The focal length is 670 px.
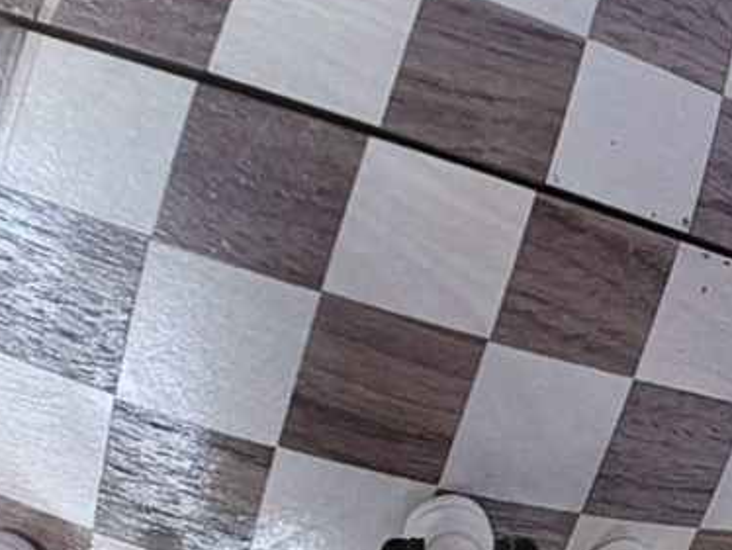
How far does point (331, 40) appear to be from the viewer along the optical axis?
0.350 ft

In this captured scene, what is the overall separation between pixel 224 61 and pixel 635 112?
0.242ft

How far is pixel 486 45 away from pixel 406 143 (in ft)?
0.072

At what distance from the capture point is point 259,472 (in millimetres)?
118

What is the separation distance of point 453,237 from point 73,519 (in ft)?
0.301

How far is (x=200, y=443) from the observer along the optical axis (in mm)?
116

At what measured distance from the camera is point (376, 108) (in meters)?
0.109

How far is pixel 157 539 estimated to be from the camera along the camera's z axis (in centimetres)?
11.9

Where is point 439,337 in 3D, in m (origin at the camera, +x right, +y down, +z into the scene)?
(0.013, 0.011, 0.116)

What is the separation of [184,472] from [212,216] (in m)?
0.047

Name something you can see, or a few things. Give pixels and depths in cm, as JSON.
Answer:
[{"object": "cream pawn", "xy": [449, 531], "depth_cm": 10.7}, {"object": "board", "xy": [400, 241], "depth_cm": 11.3}]

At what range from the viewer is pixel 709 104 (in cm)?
11.2

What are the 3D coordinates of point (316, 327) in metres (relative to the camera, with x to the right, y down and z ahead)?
(-0.009, 0.009, 0.114)

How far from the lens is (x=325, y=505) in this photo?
0.393ft

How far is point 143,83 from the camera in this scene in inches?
4.17
